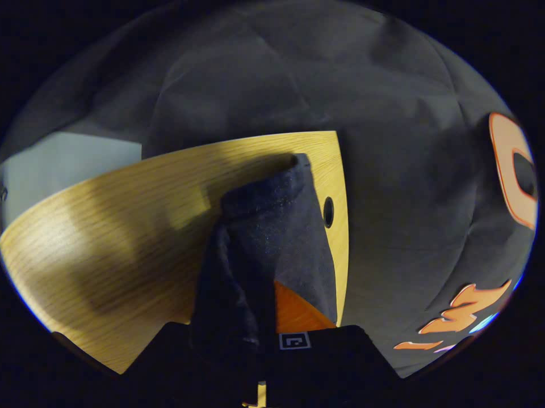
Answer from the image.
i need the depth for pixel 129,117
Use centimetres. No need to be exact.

Maybe 46 cm.

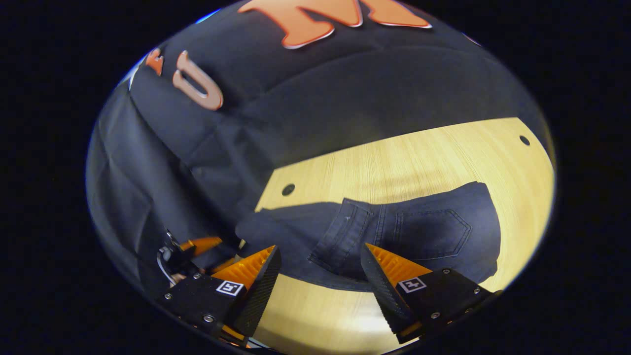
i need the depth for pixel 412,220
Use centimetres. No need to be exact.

Maybe 21 cm.

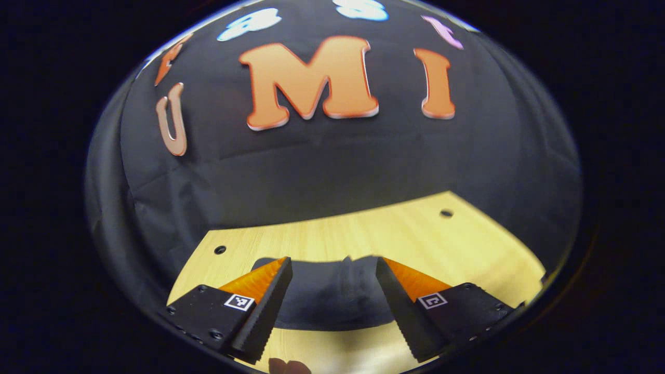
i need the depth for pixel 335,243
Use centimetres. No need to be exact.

Maybe 42 cm.

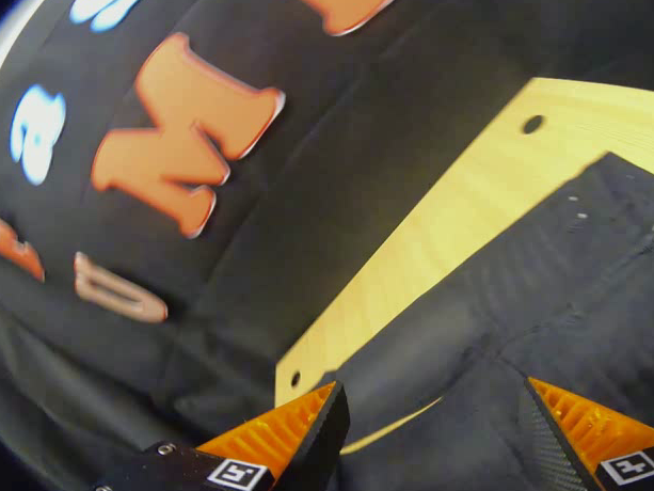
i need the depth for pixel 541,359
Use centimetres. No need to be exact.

Maybe 28 cm.

